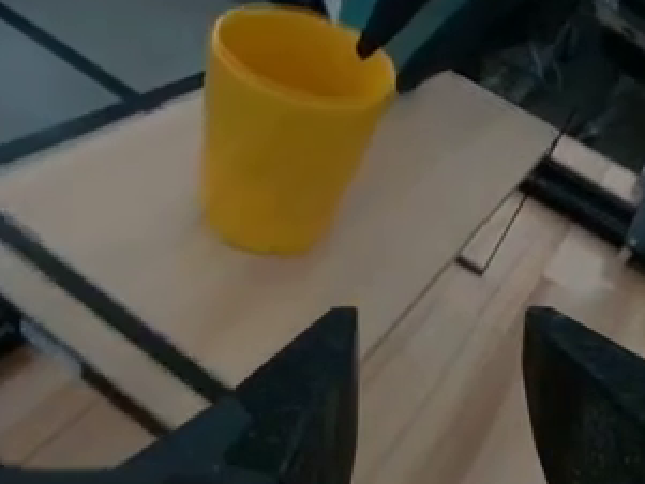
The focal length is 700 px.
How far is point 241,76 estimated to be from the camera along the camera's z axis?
29.0cm

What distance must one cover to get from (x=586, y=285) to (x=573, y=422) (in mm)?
624

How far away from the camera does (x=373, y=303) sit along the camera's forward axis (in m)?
0.354

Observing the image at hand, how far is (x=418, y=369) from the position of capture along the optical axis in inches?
20.76

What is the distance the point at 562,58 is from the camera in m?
3.230

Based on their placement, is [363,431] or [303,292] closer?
[303,292]

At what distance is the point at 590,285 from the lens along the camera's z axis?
2.178 ft

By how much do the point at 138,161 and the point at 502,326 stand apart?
34.3cm

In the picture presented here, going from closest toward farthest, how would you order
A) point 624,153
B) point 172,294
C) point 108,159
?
point 172,294 → point 108,159 → point 624,153

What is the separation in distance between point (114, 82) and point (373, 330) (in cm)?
210.0

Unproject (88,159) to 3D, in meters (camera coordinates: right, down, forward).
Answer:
(-0.123, -0.044, 0.379)

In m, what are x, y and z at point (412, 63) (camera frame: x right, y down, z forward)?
(0.038, -0.075, 0.286)

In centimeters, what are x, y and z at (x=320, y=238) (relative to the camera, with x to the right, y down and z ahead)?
(0.0, -0.2, 37.7)

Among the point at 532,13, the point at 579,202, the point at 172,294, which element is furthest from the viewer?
the point at 579,202

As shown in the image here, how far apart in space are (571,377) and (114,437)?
0.390 m

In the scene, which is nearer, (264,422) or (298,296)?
(264,422)

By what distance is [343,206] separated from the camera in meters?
0.406

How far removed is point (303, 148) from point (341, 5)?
9.86 inches

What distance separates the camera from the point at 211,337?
12.25 inches

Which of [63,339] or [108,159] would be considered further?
[108,159]

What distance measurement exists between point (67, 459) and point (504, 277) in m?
0.399

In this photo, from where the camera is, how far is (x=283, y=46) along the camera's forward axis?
1.104 feet

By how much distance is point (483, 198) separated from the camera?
45.5cm
